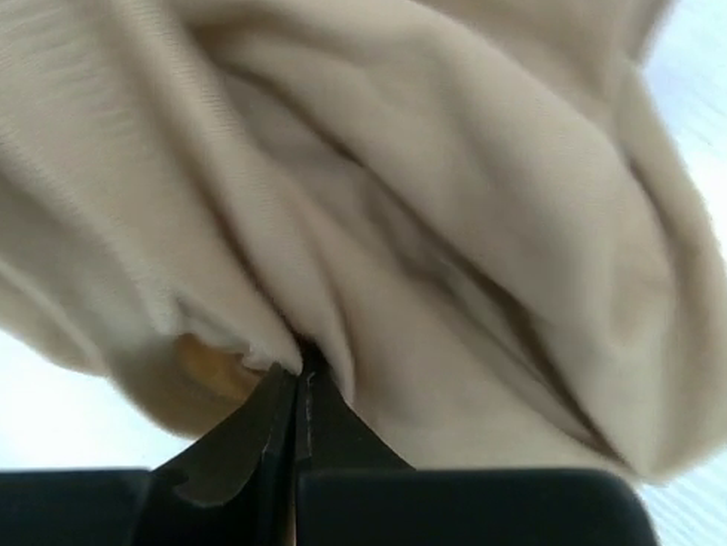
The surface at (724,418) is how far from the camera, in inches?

6.1 in

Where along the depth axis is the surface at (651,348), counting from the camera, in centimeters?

15.1 cm

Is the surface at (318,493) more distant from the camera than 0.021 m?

yes

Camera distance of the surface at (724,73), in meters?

0.182 m

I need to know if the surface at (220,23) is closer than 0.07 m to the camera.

no

